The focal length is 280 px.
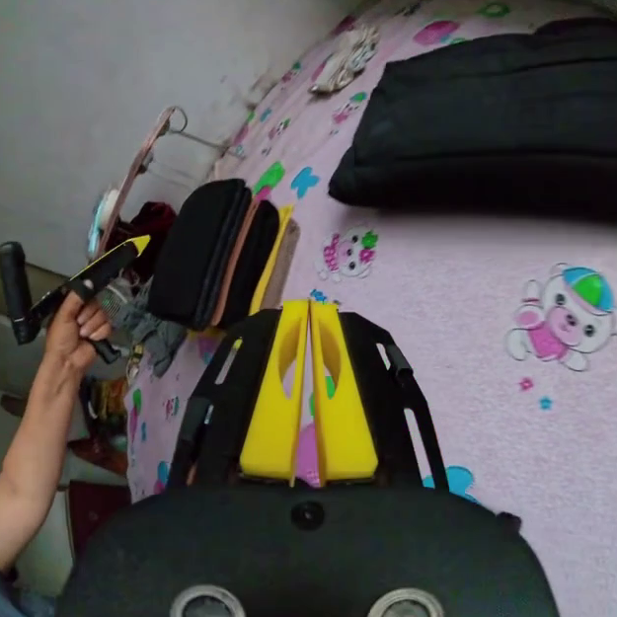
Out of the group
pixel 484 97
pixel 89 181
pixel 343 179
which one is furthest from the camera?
pixel 89 181

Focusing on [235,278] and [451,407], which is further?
[235,278]

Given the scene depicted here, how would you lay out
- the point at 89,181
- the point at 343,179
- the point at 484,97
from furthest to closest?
the point at 89,181
the point at 343,179
the point at 484,97

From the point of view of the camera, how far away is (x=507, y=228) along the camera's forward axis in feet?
0.939

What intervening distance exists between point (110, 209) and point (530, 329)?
0.960m

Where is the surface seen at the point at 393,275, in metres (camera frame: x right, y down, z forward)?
(0.127, -0.048, 0.398)

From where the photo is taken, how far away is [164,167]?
1204mm

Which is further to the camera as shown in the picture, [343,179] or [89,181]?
[89,181]

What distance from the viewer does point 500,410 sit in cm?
24.5

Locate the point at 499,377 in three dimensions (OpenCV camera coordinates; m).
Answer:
(0.208, 0.077, 0.256)

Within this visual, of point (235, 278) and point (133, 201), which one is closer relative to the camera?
point (235, 278)

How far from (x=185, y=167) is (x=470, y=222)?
140.9 cm

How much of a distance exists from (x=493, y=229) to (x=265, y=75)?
1282mm

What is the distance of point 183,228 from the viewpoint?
0.507m

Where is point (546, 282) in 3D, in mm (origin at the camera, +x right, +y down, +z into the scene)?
(265, -26, 240)

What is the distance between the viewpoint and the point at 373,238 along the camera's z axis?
0.442 metres

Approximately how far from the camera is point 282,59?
0.962 meters

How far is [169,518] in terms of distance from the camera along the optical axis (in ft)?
0.137

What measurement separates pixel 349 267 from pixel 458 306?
0.199 meters

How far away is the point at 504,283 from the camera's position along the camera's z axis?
277 mm

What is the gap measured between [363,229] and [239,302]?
249mm

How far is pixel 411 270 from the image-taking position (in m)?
0.378

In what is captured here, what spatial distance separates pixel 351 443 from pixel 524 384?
27.9cm
